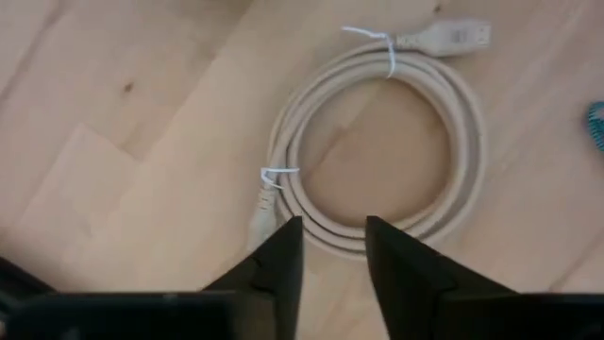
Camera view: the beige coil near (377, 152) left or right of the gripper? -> Right
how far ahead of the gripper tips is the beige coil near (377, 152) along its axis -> About 3.8 inches
